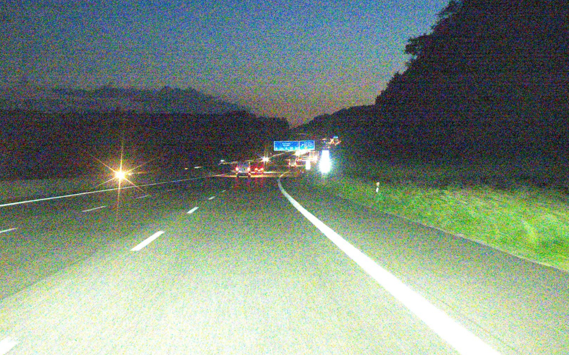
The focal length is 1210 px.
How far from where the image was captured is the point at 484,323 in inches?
479

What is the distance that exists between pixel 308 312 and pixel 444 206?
2162 centimetres

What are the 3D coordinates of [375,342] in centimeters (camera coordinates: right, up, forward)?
(80, -144, 1062)

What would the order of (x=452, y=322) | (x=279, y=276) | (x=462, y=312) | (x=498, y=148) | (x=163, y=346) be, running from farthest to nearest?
1. (x=498, y=148)
2. (x=279, y=276)
3. (x=462, y=312)
4. (x=452, y=322)
5. (x=163, y=346)

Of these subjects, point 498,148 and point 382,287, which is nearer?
point 382,287

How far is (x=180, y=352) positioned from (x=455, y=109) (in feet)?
220

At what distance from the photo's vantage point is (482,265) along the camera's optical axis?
19436 millimetres

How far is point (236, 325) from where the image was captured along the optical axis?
11680mm

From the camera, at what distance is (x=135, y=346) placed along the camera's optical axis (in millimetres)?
10401

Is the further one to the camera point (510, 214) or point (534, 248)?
point (510, 214)

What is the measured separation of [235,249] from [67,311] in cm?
965

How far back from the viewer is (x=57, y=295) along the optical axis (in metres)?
14.2

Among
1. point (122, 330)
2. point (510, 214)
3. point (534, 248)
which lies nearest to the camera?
point (122, 330)

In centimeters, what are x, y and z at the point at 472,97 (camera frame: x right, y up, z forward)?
(1069, 452, 6910)

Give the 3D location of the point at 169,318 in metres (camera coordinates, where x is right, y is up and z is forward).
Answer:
(-1.15, -1.41, 12.14)

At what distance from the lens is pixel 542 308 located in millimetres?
13461

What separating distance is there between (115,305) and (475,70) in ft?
199

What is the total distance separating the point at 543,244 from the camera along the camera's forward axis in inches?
833

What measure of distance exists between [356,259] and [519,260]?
274cm

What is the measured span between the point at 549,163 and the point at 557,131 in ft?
24.2

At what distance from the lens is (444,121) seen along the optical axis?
75.2m

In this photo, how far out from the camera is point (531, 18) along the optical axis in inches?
2929

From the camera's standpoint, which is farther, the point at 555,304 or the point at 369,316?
the point at 555,304
